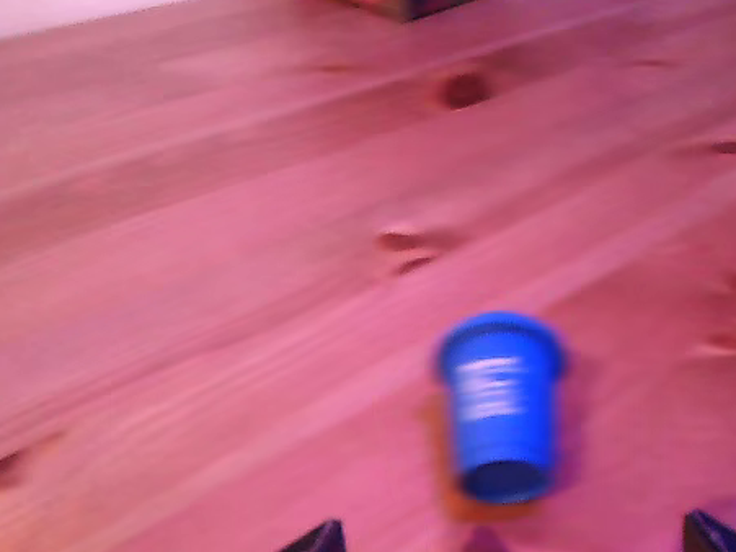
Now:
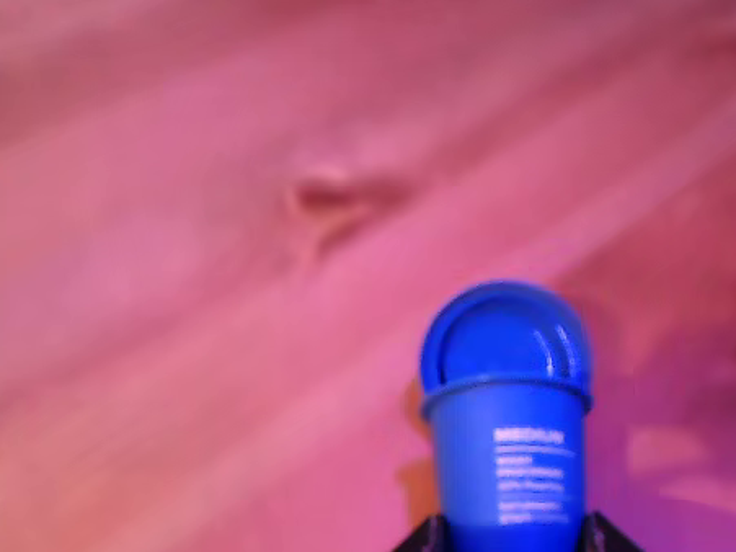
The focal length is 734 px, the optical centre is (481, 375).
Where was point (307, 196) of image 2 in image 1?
[386, 241]
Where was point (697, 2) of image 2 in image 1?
[680, 123]
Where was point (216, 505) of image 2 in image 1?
[321, 424]
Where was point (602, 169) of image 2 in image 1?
[606, 227]
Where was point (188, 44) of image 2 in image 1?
[296, 148]
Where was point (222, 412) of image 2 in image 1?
[325, 369]
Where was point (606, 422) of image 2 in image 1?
[608, 380]
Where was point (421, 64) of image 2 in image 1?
[470, 161]
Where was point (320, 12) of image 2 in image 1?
[394, 129]
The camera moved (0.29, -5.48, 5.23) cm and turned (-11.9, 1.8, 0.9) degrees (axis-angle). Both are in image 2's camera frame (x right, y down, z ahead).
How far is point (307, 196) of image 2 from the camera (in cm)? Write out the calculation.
Same point in image 1: (386, 241)
Lens distortion: small
With the camera's turn undone = (386, 241) rotated by (11.9, -1.8, -0.9) degrees = (352, 76)
Disparity in y = 76 - 196 = -120 px
Pixels from centre = 76 - 375 = -299 px
Depth = (focal length · move down - pixels from centre · move ahead) / disparity = (734 · (-5.48) - (-299) · 5.23) / (-120) = (-4022.32 - (-1563.77)) / (-120) = -2458.55 / (-120) = 20.5 cm
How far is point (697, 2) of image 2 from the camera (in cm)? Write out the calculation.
Same point in image 1: (680, 123)
Lens distortion: small
With the camera's turn undone = (680, 123) rotated by (11.9, -1.8, -0.9) degrees = (669, -64)
Disparity in y = -64 - 2 = -66 px
Pixels from centre = -64 - 375 = -439 px
Depth = (focal length · move down - pixels from centre · move ahead) / disparity = (734 · (-5.48) - (-439) · 5.23) / (-66) = (-4022.32 - (-2295.97)) / (-66) = -1726.35 / (-66) = 26.2 cm
